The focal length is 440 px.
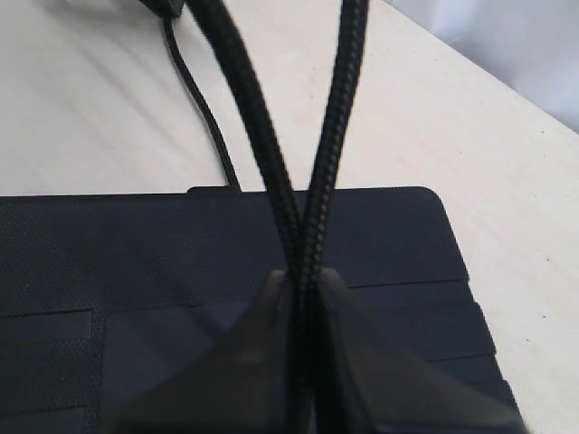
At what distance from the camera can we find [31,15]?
363 mm

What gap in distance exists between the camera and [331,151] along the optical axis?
0.349ft

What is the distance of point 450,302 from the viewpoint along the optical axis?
23.0 cm

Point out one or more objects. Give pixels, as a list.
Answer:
- black cord [263,146]

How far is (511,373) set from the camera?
28.8 centimetres

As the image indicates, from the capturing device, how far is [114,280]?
199 millimetres

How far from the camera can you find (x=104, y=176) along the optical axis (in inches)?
11.80

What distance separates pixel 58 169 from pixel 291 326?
25.5 centimetres

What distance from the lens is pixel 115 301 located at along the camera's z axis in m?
0.19

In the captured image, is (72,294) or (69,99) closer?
(72,294)

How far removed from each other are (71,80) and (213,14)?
0.29 meters

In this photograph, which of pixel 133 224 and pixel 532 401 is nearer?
pixel 133 224

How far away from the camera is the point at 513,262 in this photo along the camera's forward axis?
13.24 inches

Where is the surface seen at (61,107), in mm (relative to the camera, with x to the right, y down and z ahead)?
(-163, -66, 322)

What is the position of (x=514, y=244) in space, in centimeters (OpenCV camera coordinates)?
(17.3, 3.4, 34.6)

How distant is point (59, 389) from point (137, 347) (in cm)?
3.1

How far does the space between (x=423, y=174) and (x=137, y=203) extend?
0.775ft

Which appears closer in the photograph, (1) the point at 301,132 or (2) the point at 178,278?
(2) the point at 178,278
